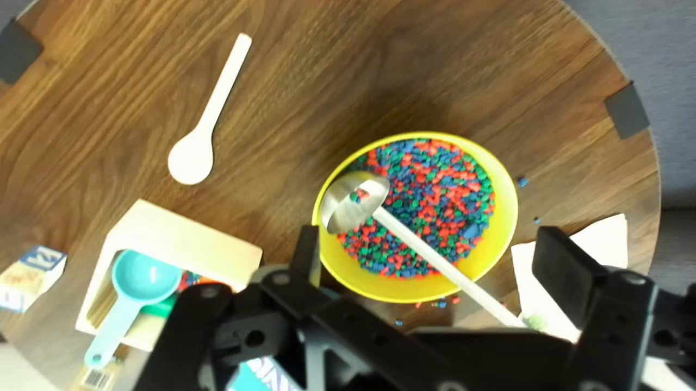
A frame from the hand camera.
(1) Does the spoon at (191, 155) sit beyond the 900 millimeters mark from the camera?
Solution: no
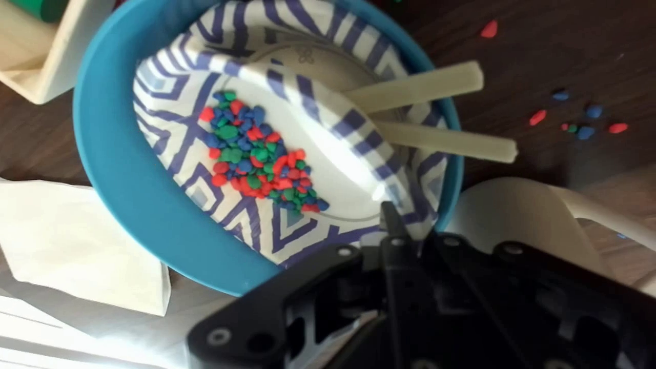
(2) Does the white plate at (328, 169) sit beyond the 300 millimeters mark from the camera?
Solution: no
